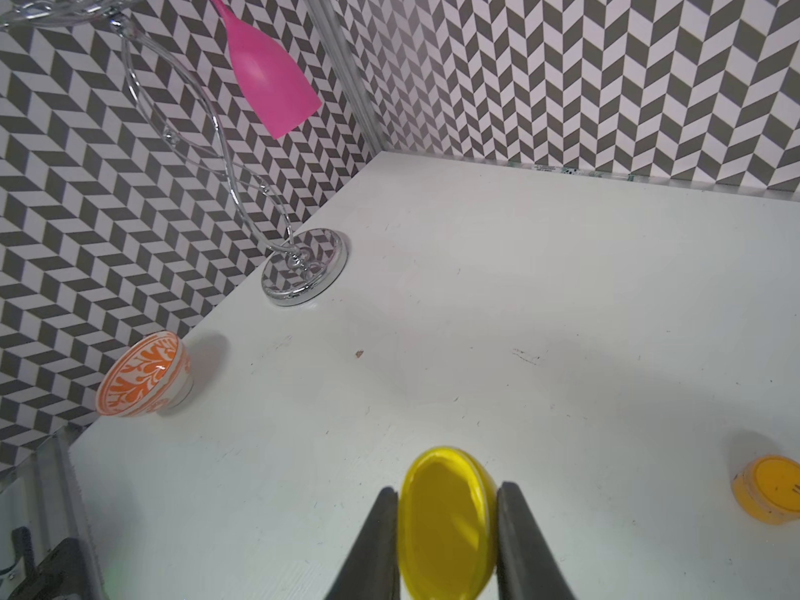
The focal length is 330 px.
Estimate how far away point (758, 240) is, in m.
0.361
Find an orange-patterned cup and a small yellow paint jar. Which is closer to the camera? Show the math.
Orange-patterned cup: at (156, 390), depth: about 41.4 cm
Small yellow paint jar: at (776, 488), depth: about 21.5 cm
Depths: 21.5 < 41.4
Closer: small yellow paint jar
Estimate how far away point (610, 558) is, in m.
0.239
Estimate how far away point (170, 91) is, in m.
0.484
